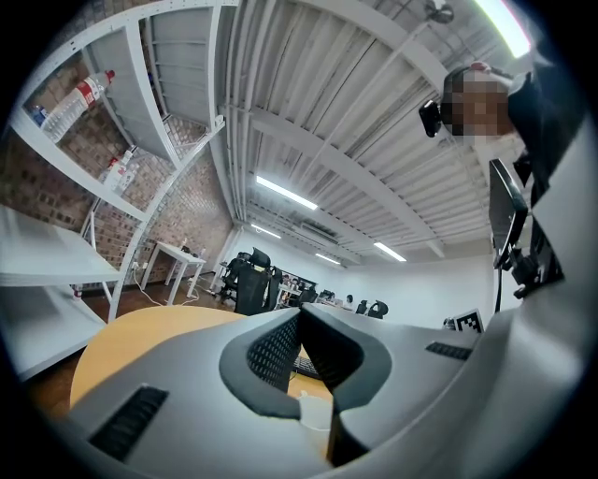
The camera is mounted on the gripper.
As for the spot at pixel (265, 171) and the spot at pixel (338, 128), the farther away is the spot at pixel (265, 171).
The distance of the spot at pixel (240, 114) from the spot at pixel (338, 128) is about 1.24 m.
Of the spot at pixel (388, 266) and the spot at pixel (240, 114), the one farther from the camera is the spot at pixel (388, 266).
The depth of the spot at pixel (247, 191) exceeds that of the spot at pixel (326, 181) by 1.09 m.
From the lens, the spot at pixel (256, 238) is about 4.30 m away.
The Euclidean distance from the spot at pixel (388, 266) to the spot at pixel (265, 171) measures 4.25 m.
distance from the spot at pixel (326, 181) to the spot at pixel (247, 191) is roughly 2.20 m
